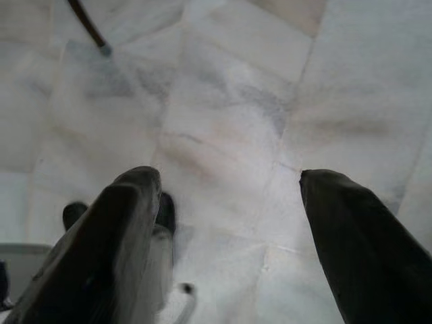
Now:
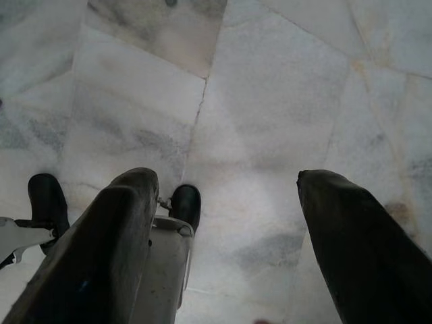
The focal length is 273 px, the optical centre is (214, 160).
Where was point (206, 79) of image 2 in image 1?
[313, 38]
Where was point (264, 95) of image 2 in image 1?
[370, 57]
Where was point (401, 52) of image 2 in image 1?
out of view
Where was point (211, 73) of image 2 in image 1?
[319, 33]
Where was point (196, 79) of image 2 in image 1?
[303, 38]
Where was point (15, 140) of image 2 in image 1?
[122, 89]
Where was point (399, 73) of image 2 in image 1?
out of view
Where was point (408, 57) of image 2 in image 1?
out of view
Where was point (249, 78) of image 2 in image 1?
[356, 39]
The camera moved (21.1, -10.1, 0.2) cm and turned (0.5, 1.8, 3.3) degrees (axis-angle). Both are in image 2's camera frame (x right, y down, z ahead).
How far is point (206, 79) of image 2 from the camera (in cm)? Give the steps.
In image 1: (313, 38)
Lens distortion: small
Without the rotation = (313, 38) rotated by (-0.5, -1.8, -3.3) degrees = (296, 37)
Disparity in x = 296 − 206 = 90 px
Pixels from centre = 296 − 214 = 82 px
Depth = (focal length × move right − pixels from centre × move ahead) ÷ disparity = (273 × 21.1 − 82 × 0.2) ÷ 90 = (5760.3 − 16.4) ÷ 90 = 5743.9 ÷ 90 = 63.8 cm
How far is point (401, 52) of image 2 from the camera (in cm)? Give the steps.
In image 1: out of view, so can't triangulate
Estimated depth ≈ 64.7 cm
